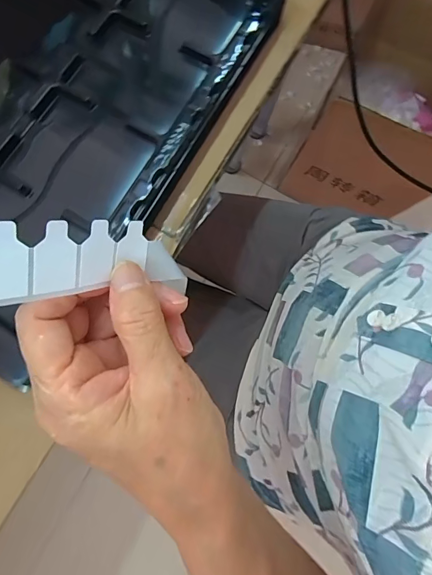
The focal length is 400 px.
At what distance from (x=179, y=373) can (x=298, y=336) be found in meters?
0.243

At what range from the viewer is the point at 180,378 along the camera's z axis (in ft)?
0.581

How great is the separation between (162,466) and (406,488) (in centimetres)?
13.0

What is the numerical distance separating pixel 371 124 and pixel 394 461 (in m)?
0.533

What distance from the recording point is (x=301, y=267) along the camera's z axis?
476mm

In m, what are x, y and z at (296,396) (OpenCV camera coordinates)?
(0.069, 0.087, 0.392)

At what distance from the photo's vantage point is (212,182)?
1.052 ft

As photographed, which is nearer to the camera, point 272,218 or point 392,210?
point 272,218

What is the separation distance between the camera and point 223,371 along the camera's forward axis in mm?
510

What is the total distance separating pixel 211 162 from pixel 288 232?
0.220m

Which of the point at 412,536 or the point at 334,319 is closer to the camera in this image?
the point at 412,536

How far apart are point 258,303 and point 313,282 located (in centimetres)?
15.9

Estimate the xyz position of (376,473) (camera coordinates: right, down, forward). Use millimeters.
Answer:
(83, 91, 246)

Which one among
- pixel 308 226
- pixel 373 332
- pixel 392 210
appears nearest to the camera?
pixel 373 332

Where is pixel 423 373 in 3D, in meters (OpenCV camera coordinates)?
(0.113, 0.041, 0.246)

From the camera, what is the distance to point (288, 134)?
1.097 m

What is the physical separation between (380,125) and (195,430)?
1.964ft

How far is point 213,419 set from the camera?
0.641ft

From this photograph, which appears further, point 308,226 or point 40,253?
point 308,226

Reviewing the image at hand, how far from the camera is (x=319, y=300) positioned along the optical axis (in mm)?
397

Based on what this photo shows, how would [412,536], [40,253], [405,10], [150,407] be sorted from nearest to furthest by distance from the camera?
[40,253], [150,407], [412,536], [405,10]

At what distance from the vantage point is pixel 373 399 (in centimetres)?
25.4

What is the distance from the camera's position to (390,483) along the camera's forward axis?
0.240 metres
